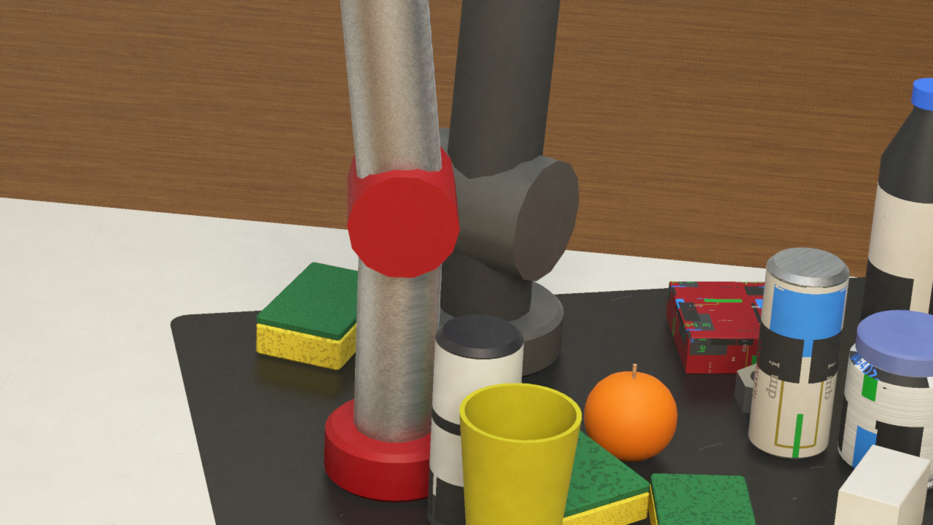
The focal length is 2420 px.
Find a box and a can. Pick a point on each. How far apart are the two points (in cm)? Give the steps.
Box: at (715, 324), depth ≈ 170.4 cm
Can: at (798, 353), depth ≈ 155.4 cm
Difference in the image plane ≈ 4.1 cm
Depth difference = 170.4 - 155.4 = 15.0 cm
Straight-line distance = sqrt(difference in the image plane^2 + depth difference^2) = sqrt(4.1^2 + 15.0^2) = 15.6 cm
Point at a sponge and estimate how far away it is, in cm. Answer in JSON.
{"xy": [312, 319], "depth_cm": 168.1}
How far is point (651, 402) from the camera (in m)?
1.554
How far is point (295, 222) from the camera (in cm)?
398.2
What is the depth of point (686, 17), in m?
4.975
